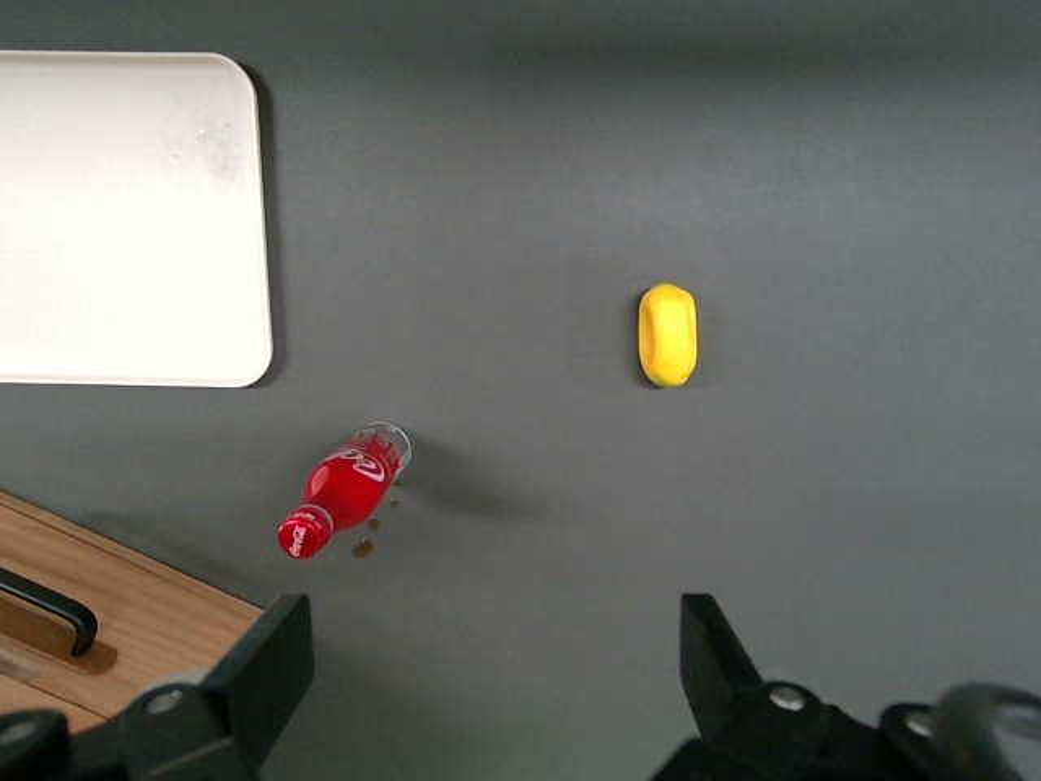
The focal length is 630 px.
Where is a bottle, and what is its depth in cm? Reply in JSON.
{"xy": [350, 485], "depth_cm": 43.2}
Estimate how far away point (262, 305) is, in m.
0.531
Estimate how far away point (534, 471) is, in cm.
55.6
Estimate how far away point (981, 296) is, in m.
0.518
